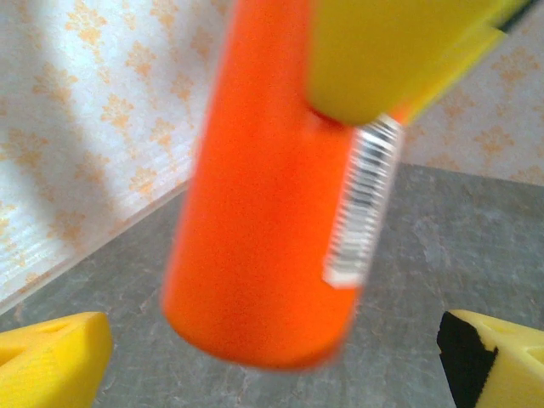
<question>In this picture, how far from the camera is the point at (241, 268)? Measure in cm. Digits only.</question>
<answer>8.1</answer>
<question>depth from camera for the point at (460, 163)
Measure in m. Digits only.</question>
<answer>0.624</answer>
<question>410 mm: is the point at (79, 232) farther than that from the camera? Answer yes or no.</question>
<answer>yes</answer>
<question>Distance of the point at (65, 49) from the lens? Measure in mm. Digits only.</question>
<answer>443</answer>
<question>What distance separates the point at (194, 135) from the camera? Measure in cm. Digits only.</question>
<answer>66.8</answer>
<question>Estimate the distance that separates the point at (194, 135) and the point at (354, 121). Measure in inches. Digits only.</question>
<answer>24.8</answer>
